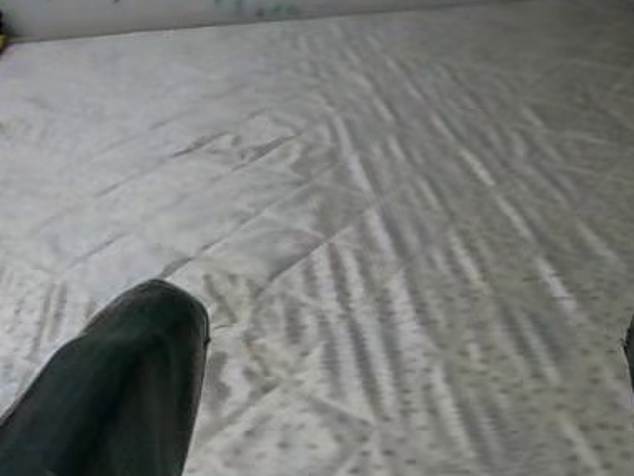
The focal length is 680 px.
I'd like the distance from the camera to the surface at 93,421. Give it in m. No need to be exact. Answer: About 0.07 m.
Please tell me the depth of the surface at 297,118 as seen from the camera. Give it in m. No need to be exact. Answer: About 1.00 m.
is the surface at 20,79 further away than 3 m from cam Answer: No.
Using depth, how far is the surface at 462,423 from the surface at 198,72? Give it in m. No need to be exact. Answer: About 0.83 m.
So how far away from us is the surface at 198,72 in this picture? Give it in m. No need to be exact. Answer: About 1.17 m.
